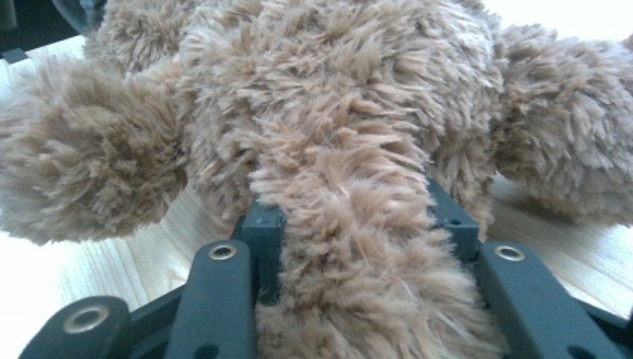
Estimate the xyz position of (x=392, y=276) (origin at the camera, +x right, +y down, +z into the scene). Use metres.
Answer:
(0.016, 0.020, 0.067)

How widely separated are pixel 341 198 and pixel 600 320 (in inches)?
2.14

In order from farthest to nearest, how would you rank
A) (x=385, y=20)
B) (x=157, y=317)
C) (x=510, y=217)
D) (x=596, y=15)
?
(x=596, y=15) > (x=510, y=217) > (x=385, y=20) > (x=157, y=317)

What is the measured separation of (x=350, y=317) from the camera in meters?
0.065

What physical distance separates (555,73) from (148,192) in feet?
0.460

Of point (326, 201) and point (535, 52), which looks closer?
point (326, 201)

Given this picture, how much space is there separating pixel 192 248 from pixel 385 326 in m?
0.130

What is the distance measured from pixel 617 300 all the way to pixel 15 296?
26.5 cm

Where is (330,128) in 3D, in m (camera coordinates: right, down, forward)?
(0.004, -0.013, 0.082)

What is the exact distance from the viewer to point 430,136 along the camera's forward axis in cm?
9.0

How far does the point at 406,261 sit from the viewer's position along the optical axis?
0.226ft

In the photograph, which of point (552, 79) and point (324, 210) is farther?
point (552, 79)

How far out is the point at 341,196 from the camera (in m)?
0.075

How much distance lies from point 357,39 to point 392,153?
3.2 cm

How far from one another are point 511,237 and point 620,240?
0.146 ft

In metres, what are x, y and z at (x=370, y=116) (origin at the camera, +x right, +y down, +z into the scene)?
(0.014, -0.016, 0.083)

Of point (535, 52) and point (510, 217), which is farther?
point (510, 217)

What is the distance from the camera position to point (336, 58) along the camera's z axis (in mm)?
86

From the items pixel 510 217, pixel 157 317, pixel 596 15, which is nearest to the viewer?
pixel 157 317

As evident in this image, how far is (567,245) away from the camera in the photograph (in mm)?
146

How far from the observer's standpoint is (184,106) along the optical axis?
4.37 inches

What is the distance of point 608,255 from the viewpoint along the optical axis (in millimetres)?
140

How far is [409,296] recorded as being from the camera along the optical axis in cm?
6.6
